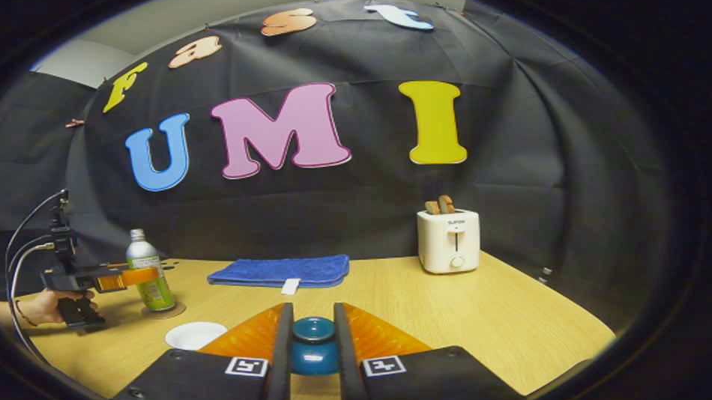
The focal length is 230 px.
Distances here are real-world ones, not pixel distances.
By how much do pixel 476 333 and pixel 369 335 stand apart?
217 mm

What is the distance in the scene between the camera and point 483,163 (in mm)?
510

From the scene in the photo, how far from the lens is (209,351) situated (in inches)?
2.24

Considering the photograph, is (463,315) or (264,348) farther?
(463,315)

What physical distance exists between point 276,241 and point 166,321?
373 millimetres

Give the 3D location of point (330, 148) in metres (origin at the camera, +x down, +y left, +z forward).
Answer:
(-0.134, 0.053, 0.507)

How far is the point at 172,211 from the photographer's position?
532mm

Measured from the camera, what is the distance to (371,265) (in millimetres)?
519

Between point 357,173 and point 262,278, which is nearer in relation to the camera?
point 262,278

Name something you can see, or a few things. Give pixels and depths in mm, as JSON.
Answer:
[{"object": "bottle", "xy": [143, 253], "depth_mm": 226}, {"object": "wooden table", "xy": [477, 317], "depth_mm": 240}, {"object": "folded blue towel", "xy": [279, 271], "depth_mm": 477}, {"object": "white toaster", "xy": [449, 240], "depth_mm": 406}, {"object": "teal teacup lid", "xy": [313, 352], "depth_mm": 89}, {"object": "coaster", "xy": [171, 312], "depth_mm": 244}]

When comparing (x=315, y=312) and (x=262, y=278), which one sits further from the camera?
(x=262, y=278)

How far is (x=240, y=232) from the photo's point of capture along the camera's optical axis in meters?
0.556

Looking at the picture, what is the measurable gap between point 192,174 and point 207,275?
0.324m

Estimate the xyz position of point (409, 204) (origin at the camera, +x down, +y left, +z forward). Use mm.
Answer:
(10, -131, 541)

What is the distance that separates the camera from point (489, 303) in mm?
267

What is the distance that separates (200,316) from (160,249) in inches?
21.63

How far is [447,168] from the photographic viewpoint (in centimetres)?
51.9

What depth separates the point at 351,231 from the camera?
556 mm
